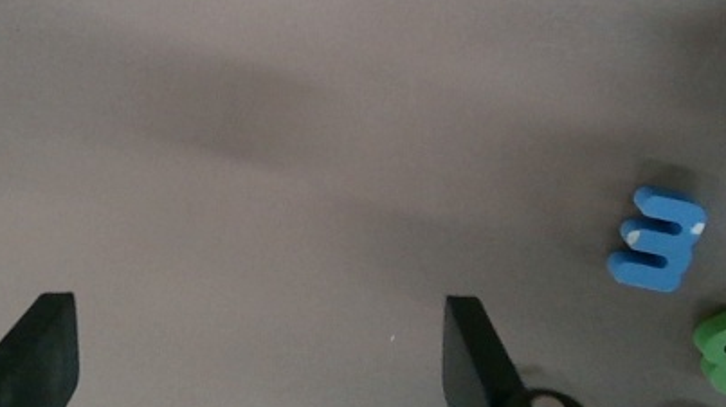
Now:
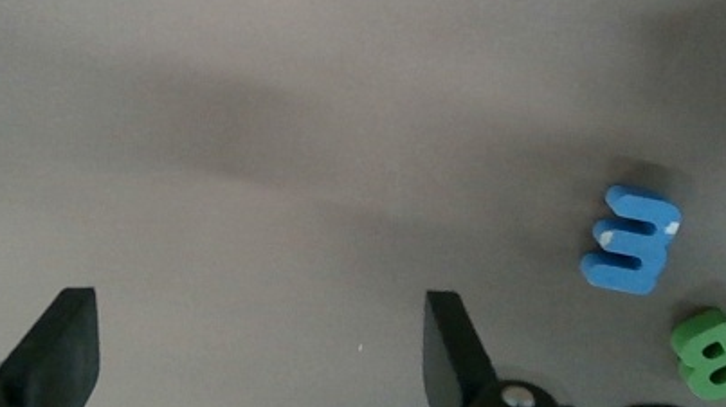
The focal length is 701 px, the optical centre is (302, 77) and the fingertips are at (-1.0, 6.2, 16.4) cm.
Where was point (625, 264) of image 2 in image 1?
[651, 263]
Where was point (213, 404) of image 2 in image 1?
[232, 386]
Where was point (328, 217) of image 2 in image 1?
[345, 205]
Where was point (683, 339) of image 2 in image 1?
[706, 336]
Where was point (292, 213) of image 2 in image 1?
[307, 201]
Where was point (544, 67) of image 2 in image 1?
[575, 70]
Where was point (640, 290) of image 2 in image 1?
[665, 288]
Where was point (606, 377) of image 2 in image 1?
[630, 372]
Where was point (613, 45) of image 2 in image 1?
[643, 52]
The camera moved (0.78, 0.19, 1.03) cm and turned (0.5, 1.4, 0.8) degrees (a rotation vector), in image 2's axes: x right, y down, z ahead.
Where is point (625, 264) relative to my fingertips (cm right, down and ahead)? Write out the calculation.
Match in image 1: (651, 263)
Lens distortion: small
Corrected for the turn = (651, 263) rotated by (-0.5, -1.4, -0.8) degrees = (633, 263)
Parallax in x = 633 - 625 = 8 px, too small to triangulate
Depth: about 24.2 cm
Right of the camera = (x - centre x) * depth / focal length = (625 - 302) * 24.2 / 701 = 11.2 cm
Down from the camera = (y - centre y) * depth / focal length = (264 - 77) * 24.2 / 701 = 6.5 cm
Offset = (right, down, depth) - fingertips = (11.2, 6.5, 24.2) - (-1.0, 6.2, 16.4) = (12.2, 0.3, 7.8) cm
Between the fingers? no
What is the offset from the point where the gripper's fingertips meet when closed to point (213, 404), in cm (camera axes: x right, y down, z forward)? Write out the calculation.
Match in image 1: (232, 386)
Lens distortion: small
Corrected for the turn = (232, 386) rotated by (-0.5, -1.4, -0.8) degrees = (219, 395)
Parallax in y = 395 - 404 = -9 px, too small to triangulate
Depth: about 27.1 cm
Right of the camera = (x - centre x) * depth / focal length = (213 - 302) * 27.1 / 701 = -3.4 cm
Down from the camera = (y - centre y) * depth / focal length = (404 - 77) * 27.1 / 701 = 12.6 cm
Offset = (right, down, depth) - fingertips = (-3.4, 12.6, 27.1) - (-1.0, 6.2, 16.4) = (-2.4, 6.4, 10.7) cm
Between the fingers? no
